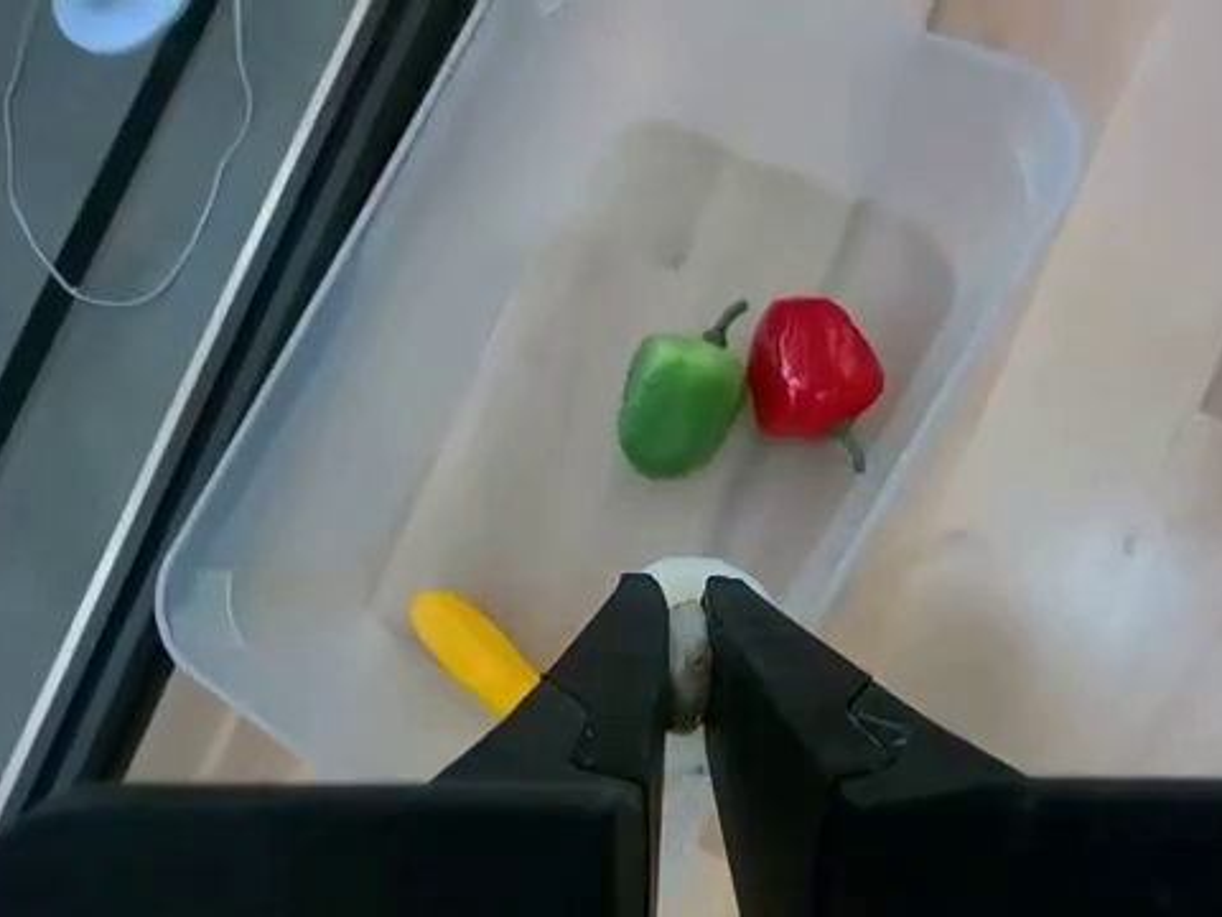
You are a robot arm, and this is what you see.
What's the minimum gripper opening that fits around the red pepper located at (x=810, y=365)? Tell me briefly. Approximately 3.1 centimetres.
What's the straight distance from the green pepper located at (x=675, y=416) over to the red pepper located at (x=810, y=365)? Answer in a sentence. They're about 3.3 centimetres apart.
